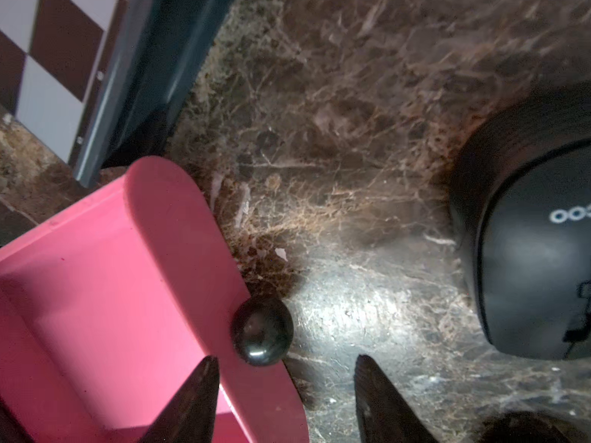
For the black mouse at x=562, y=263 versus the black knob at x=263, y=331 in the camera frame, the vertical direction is up.
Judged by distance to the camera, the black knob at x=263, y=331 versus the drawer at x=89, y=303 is closer.
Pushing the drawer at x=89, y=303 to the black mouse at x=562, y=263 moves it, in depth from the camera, closer
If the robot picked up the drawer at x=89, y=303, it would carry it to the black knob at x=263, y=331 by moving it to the right in the frame.
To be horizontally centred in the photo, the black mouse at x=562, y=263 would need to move left.
